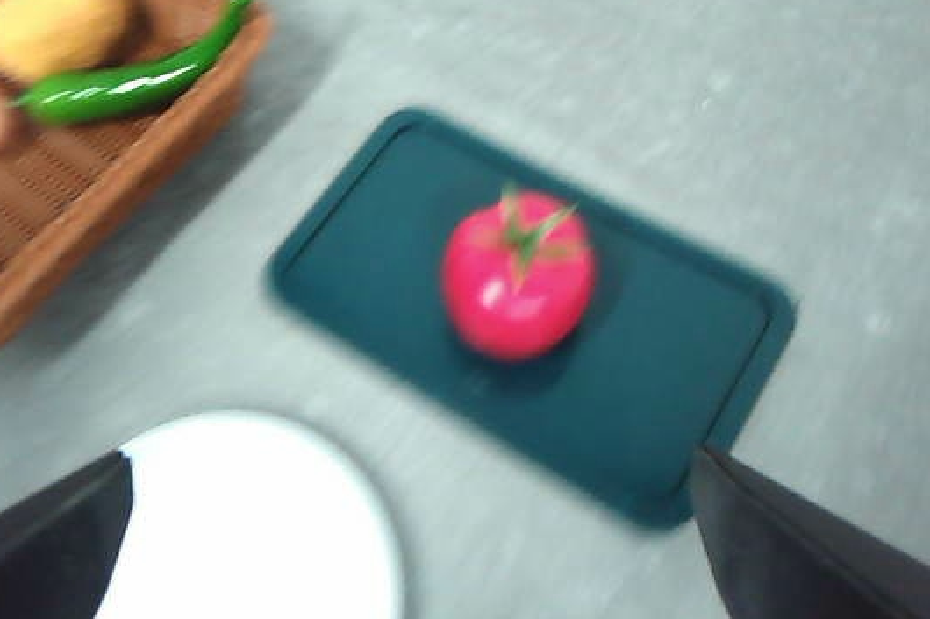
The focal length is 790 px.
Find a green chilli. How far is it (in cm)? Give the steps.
Pixel: (132, 79)
Endpoints: (41, 120), (239, 30)
Apparent size = sqrt((239 - 41)^2 + (120 - 30)^2) = 217 px
True size ≈ 13.8 cm
Depth = focal length * true size / apparent size = 790 * 13.8 / 217 = 50.2 cm
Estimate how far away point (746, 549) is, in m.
0.104
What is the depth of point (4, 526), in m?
0.096
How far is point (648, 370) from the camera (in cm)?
42.6
